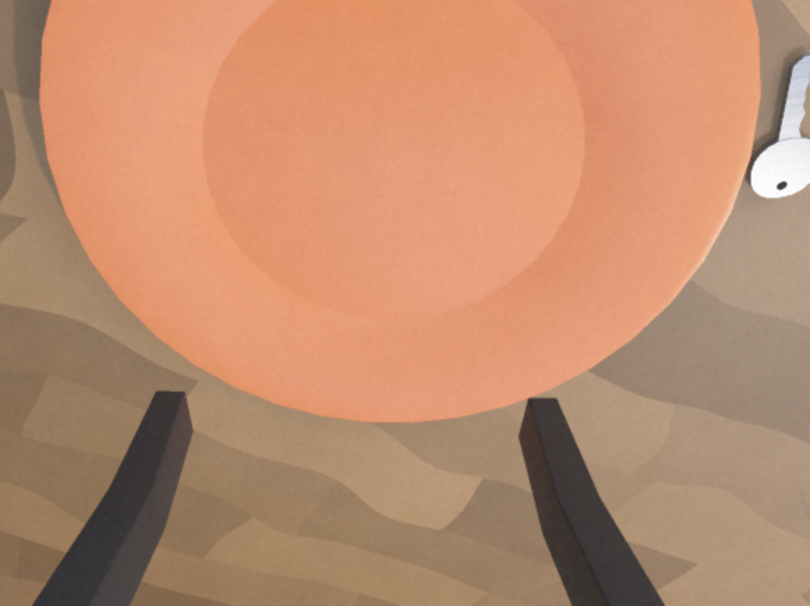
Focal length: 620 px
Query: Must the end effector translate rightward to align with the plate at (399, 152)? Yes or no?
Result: yes
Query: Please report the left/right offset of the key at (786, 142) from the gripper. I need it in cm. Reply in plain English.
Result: 15.3 cm to the right, roughly.
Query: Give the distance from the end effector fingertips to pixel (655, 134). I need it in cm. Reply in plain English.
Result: 15.1 cm.
